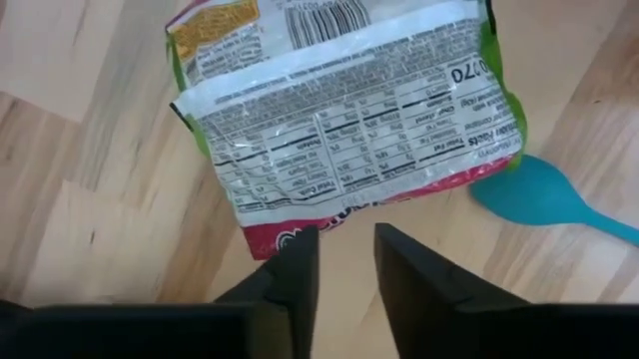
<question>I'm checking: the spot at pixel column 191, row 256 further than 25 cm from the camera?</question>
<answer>No</answer>
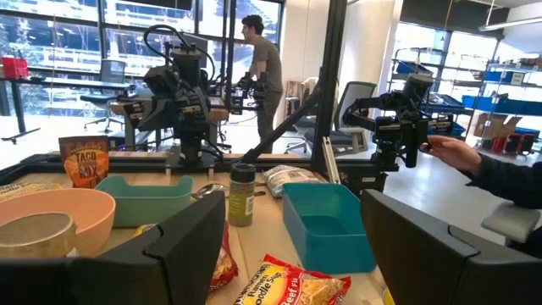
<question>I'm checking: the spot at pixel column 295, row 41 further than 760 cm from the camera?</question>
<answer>No</answer>
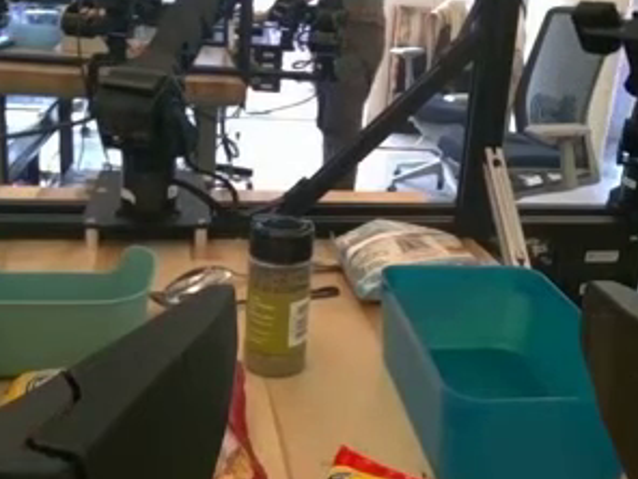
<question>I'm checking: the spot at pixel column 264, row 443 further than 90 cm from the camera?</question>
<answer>No</answer>
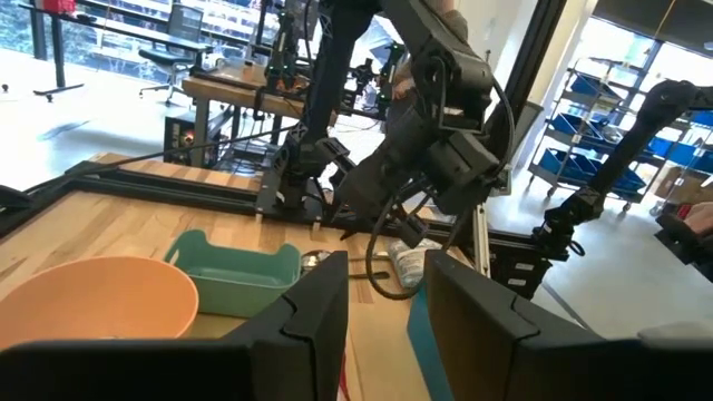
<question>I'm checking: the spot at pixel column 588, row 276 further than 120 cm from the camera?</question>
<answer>Yes</answer>
